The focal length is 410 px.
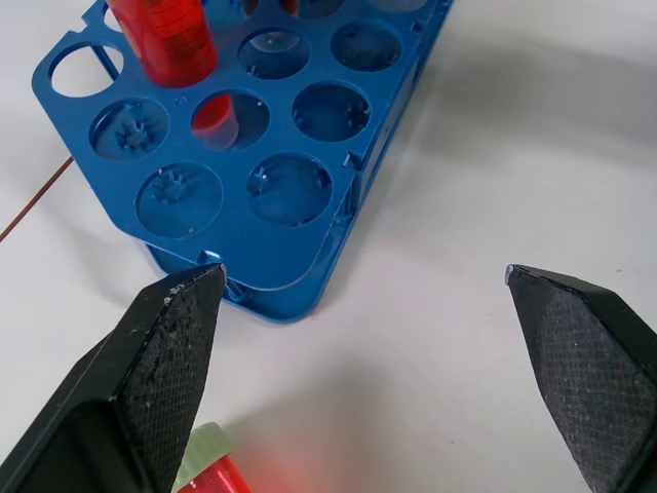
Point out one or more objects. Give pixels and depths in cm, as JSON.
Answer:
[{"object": "loose red tube", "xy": [210, 475], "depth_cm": 12.4}]

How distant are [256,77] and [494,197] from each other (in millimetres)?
116

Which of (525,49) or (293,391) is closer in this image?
(293,391)

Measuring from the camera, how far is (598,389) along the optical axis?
6.8 centimetres

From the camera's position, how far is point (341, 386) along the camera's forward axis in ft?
0.51

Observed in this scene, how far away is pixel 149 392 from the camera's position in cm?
6.3

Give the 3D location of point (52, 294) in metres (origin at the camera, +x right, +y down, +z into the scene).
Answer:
(-0.120, 0.020, 0.174)

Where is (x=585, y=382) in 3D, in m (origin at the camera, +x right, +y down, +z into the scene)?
(0.046, 0.024, 0.071)

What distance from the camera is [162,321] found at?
6.8cm

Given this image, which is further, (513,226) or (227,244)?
(513,226)

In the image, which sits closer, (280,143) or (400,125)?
(280,143)

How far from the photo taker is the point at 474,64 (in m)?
0.22

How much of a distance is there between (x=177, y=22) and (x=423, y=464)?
17.0cm

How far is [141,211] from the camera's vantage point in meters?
0.14

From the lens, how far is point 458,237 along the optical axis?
177 millimetres

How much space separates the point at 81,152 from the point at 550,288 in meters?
0.15

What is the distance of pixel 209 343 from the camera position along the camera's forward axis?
90 mm

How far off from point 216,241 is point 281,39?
9.3cm
